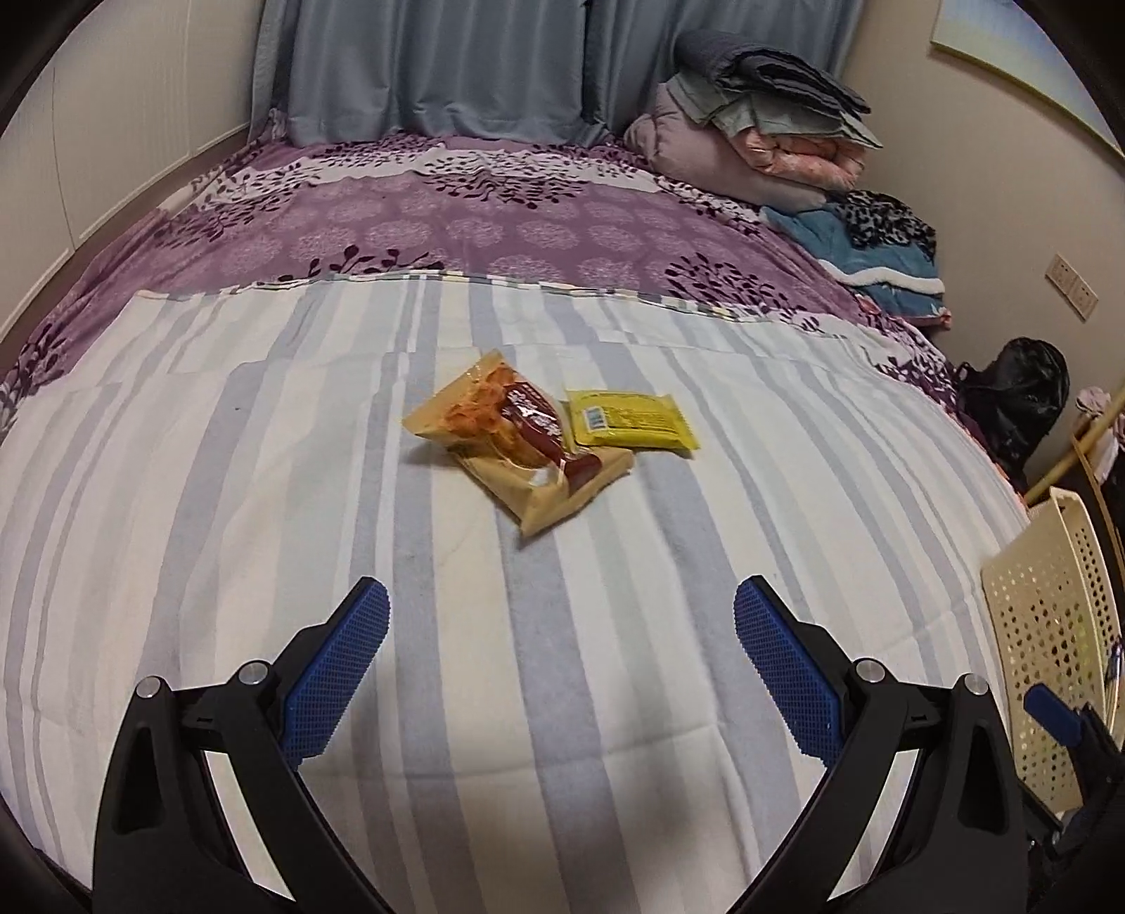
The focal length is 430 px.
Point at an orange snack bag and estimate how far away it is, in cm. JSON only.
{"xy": [493, 420], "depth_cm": 21.4}
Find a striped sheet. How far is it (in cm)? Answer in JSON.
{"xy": [560, 731], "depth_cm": 14.8}
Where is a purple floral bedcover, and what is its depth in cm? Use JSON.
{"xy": [536, 214], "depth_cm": 65.2}
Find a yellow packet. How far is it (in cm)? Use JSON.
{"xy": [603, 417], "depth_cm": 25.2}
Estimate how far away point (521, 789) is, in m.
0.13
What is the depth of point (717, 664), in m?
0.17
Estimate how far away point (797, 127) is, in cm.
77.0
